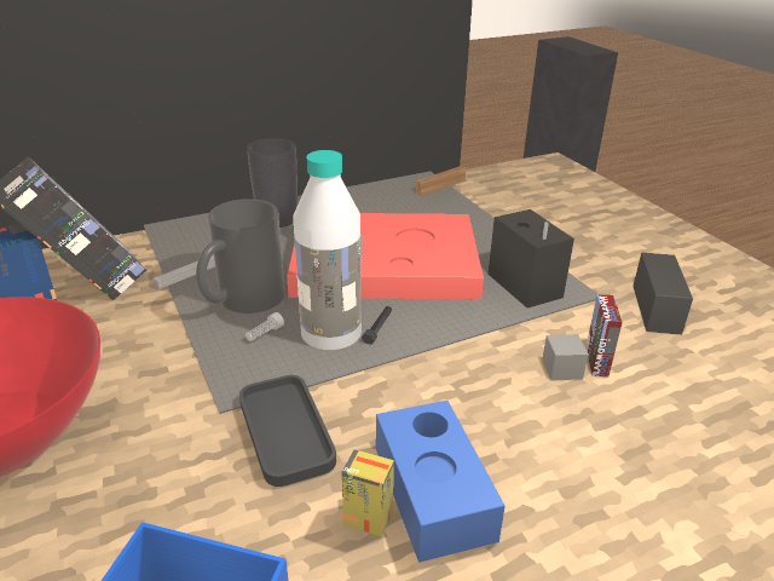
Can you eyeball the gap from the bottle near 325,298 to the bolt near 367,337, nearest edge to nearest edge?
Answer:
5 millimeters.
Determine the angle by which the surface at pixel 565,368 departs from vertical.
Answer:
0°.
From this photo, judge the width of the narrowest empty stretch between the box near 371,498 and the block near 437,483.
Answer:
5 millimeters.
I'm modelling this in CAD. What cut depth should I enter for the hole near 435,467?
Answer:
5 millimeters.
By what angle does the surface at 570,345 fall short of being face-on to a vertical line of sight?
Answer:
0°.
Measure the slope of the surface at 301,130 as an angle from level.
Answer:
90°.
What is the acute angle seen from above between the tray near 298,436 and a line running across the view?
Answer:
68°.
